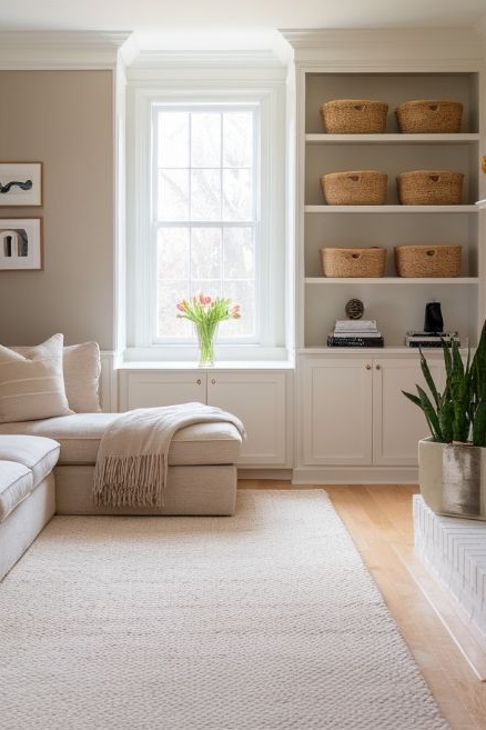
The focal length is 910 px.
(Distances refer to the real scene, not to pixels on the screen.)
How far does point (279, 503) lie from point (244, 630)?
183 cm

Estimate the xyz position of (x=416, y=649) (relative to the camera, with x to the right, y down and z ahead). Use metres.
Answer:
(0.57, 0.93, 3.05)

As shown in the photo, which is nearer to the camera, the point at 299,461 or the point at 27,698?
the point at 27,698

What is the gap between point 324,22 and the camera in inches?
203

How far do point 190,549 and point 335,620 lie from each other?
102 cm

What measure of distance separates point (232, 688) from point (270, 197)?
3.88m

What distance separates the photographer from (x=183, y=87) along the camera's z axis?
5926 millimetres

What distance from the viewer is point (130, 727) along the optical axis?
2483 millimetres

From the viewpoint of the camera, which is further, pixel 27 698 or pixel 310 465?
pixel 310 465

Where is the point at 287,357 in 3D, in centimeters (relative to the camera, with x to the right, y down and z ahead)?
(29, -5, 595)

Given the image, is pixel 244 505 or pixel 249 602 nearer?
pixel 249 602

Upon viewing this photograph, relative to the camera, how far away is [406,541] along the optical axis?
170 inches

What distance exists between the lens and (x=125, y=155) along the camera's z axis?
19.5 feet

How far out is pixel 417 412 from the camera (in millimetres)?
5471

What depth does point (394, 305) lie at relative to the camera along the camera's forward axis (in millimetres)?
5802

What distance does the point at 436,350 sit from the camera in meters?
5.50

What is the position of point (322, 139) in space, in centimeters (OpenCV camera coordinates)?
(48, -135, 543)

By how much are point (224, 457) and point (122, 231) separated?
1.83 m

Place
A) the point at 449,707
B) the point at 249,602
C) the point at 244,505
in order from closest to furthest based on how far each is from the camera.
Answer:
the point at 449,707 < the point at 249,602 < the point at 244,505

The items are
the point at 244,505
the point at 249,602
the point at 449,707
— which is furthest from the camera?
the point at 244,505

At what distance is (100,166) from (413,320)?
2.19m

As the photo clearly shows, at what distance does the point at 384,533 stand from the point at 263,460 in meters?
1.27

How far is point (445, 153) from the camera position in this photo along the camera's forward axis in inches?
226
